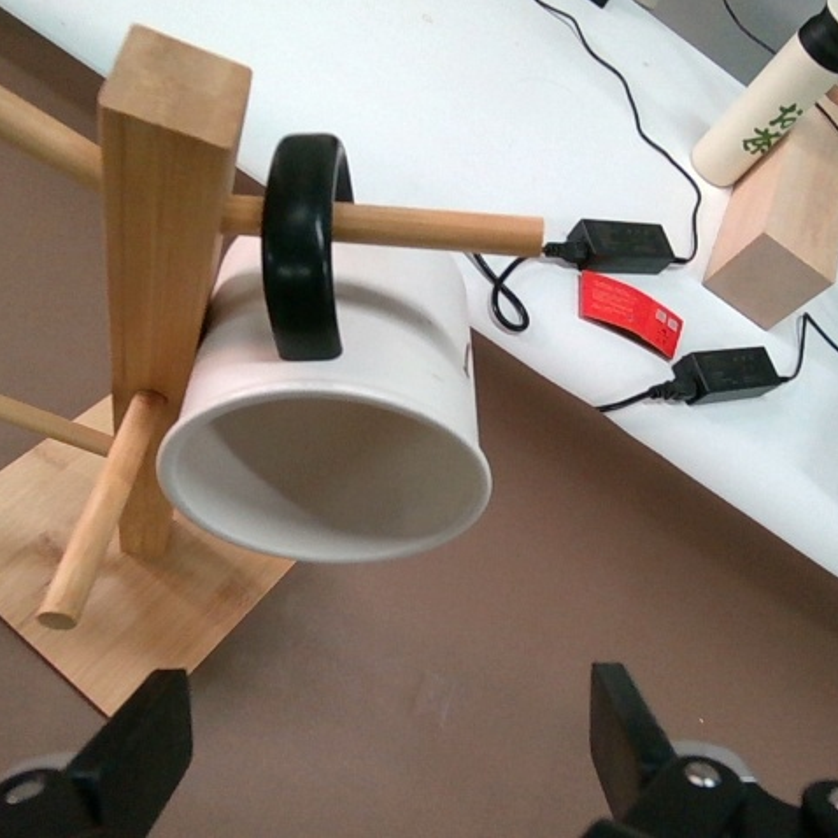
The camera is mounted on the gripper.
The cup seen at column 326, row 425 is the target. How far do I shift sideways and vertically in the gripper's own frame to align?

Left: 28 millimetres / up: 56 millimetres

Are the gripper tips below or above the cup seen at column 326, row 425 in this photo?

Below

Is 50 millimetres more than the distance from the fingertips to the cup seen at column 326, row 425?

No

